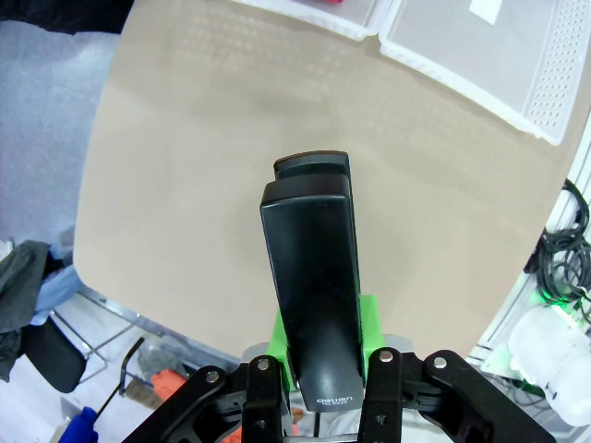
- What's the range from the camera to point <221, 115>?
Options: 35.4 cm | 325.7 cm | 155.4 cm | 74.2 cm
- 35.4 cm
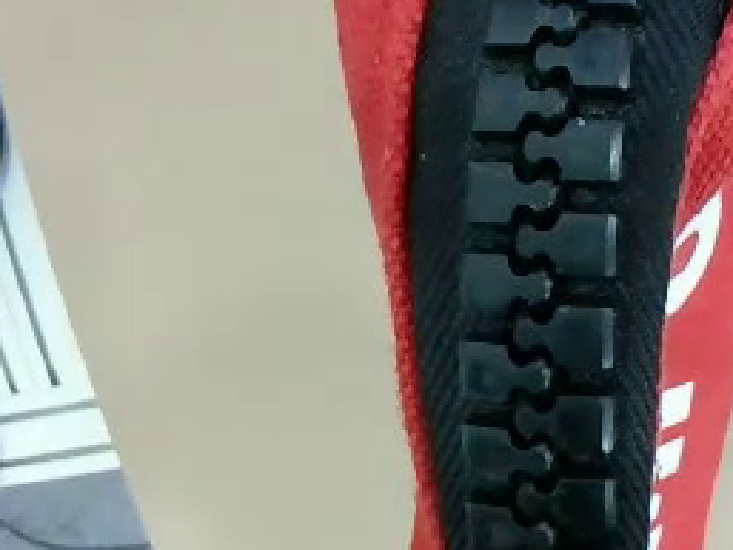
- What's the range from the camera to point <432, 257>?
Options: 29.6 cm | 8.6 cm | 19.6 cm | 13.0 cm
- 8.6 cm
